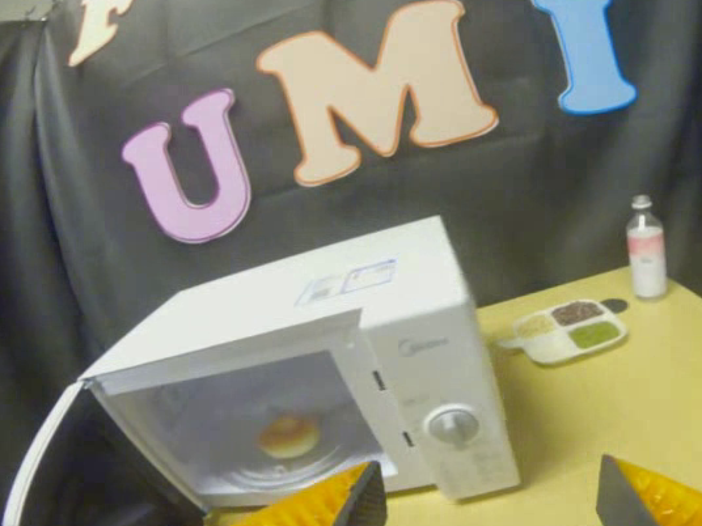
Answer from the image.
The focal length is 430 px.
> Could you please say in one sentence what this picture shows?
A white microwave with its door open stands on a yellow surface, with a round, bread-like item inside it and a divided tray and a bottle nearby.
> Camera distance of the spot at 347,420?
0.494 meters or so.
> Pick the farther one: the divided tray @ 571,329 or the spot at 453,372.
The divided tray @ 571,329 is deeper.
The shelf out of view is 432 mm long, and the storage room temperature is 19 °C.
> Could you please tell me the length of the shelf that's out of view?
432 mm
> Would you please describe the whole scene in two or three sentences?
An open white microwave sits on a yellow surface with a round golden-brown item inside, and to its right are a white divided tray and a clear bottle with a pink and white look. Behind them hangs a dark cloth decorated with large colourful letters. Orange and dark gripper fingers show at the bottom edge.
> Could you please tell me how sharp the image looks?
Slightly blurry
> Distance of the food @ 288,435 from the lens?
0.495 meters or so.
